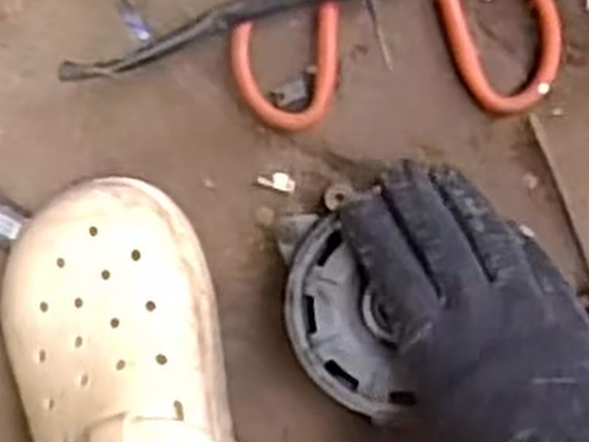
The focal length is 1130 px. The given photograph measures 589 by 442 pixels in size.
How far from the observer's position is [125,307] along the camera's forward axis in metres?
0.522

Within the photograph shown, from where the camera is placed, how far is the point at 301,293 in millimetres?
522

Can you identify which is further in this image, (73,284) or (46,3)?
(46,3)

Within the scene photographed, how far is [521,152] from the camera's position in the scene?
566mm

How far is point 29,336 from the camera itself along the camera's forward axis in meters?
0.537

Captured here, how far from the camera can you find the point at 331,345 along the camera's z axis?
0.519m

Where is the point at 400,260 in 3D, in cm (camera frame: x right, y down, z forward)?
(4.4, 1.7, 48.5)

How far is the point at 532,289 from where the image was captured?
48.6 centimetres

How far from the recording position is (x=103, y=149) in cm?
58.5

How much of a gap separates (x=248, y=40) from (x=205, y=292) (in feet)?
0.416

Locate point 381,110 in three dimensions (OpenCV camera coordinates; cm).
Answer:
(4.4, -5.6, 57.5)

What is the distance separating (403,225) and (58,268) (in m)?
0.164

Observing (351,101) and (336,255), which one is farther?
(351,101)

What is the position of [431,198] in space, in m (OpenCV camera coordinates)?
(0.059, -0.010, 0.499)

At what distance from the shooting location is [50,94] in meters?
0.588

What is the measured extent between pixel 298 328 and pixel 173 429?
0.239 feet

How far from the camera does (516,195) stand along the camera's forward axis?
56.1 centimetres

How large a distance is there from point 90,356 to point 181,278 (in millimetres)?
57

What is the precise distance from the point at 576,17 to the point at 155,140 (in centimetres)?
21.9

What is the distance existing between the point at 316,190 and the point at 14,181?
0.159 meters

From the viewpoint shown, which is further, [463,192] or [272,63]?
[272,63]
